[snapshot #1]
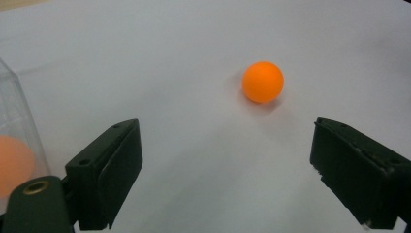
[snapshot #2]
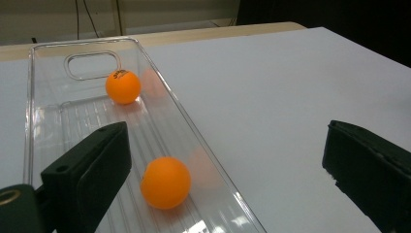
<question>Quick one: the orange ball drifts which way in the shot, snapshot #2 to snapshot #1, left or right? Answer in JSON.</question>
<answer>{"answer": "right"}</answer>
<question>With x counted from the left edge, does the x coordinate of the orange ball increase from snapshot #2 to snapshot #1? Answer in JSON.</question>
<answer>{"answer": "yes"}</answer>
